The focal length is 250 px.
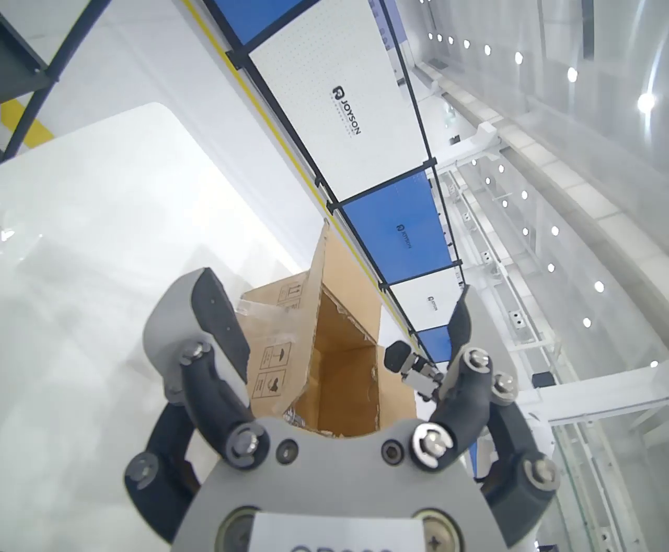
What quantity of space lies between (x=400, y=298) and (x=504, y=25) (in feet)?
19.86

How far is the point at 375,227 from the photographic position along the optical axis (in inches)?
119.78

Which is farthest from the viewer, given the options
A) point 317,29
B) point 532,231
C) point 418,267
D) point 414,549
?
point 532,231

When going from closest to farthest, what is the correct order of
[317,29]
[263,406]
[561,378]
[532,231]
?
[263,406] → [317,29] → [561,378] → [532,231]

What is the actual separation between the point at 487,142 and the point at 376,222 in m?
4.69

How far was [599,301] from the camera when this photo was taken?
4394 millimetres

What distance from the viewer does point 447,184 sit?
6.39m

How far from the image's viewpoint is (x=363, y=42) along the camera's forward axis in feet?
5.85

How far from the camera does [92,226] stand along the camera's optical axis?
302mm

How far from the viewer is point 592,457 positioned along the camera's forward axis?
4.23 metres

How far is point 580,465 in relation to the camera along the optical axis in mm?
4352

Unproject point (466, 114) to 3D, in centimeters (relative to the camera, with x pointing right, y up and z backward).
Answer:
(339.0, 432.2, -642.8)

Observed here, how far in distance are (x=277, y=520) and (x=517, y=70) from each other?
7.58 meters

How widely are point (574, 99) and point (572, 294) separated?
3.77m

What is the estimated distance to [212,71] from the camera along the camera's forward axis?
5.483ft

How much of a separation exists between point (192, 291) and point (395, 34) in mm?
2509

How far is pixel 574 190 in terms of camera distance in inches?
172.32

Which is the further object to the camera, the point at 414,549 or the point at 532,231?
the point at 532,231

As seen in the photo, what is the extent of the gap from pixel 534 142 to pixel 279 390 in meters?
7.24

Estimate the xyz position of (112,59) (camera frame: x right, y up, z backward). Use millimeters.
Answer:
(-1040, 999, -1023)

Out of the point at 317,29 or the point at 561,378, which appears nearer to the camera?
the point at 317,29

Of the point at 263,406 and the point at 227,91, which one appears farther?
the point at 227,91

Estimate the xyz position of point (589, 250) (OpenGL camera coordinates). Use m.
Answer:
(4.643, 0.505, -4.345)
